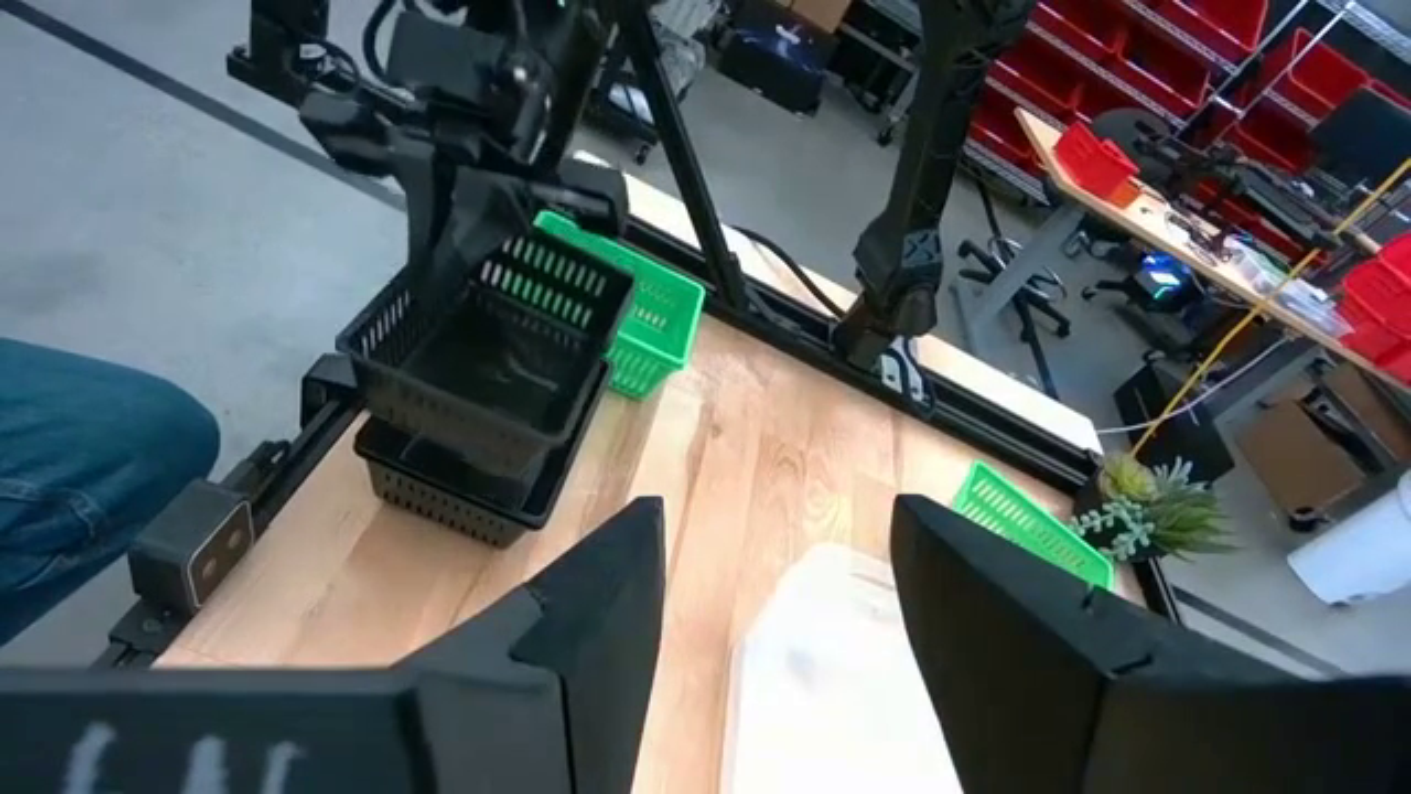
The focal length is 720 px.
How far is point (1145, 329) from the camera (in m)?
3.556
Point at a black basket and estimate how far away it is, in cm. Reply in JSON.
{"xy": [477, 353], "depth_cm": 48.4}
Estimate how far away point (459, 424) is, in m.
0.369
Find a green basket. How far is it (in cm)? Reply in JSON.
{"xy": [993, 503], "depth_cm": 63.5}
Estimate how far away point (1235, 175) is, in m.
3.014
